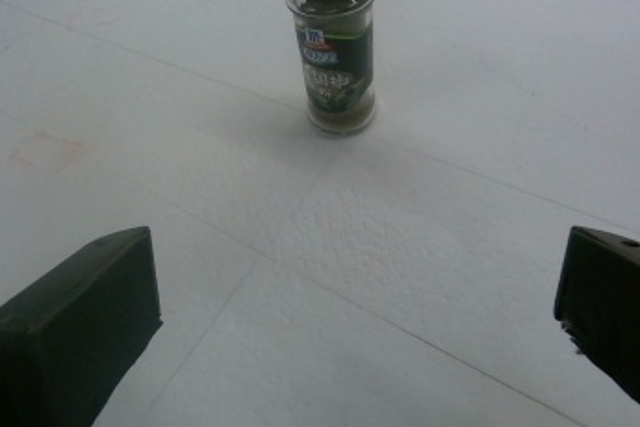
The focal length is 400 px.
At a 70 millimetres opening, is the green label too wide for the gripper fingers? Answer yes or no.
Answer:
No.
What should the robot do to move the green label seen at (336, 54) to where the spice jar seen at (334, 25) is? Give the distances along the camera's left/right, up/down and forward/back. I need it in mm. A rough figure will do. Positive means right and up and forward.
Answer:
-1, +8, -13
